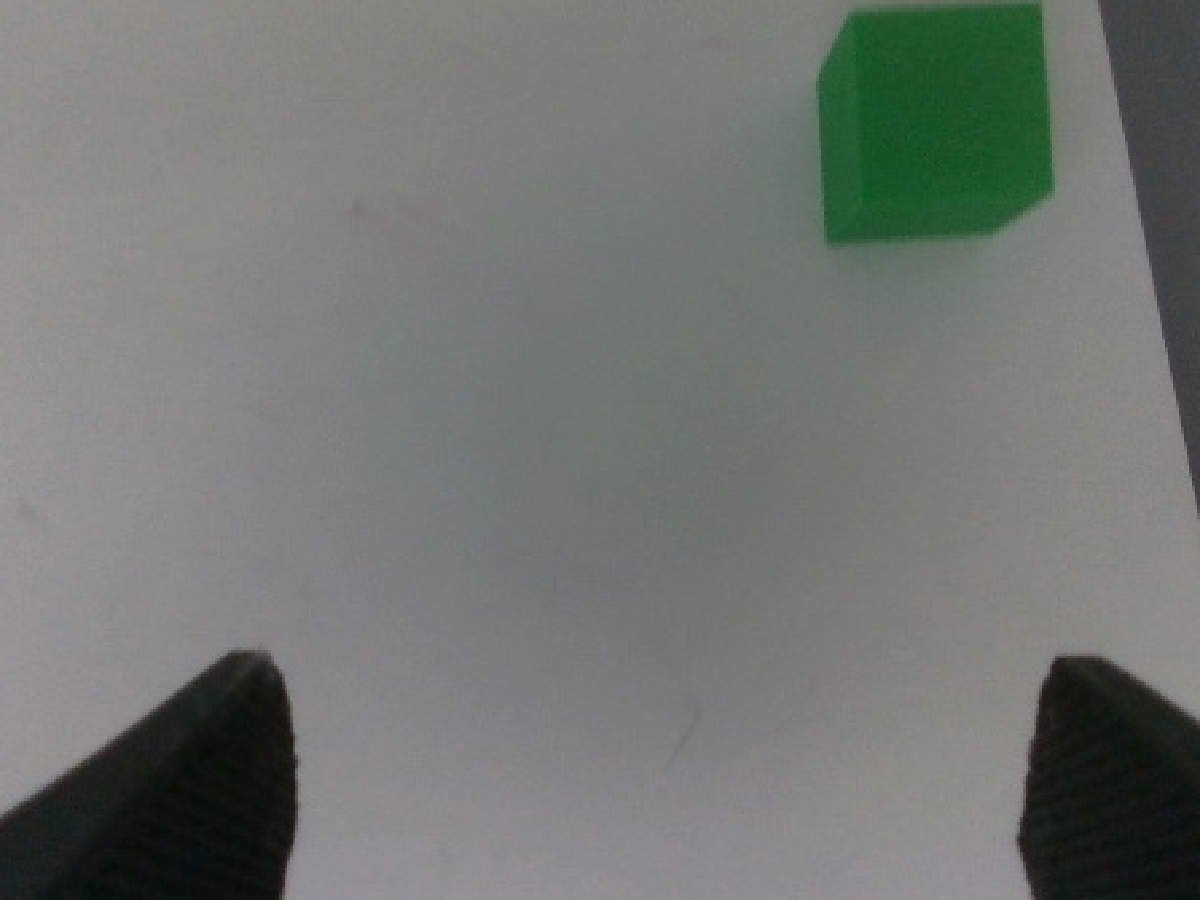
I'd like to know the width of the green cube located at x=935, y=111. roughly 6.1 cm
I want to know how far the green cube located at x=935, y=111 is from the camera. roughly 30.5 cm
